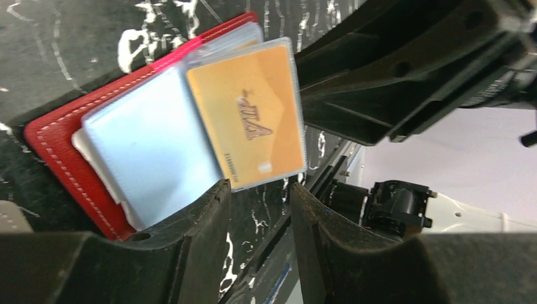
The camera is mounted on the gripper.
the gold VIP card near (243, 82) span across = 6 cm
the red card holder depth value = 10 cm
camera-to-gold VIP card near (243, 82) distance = 15 cm
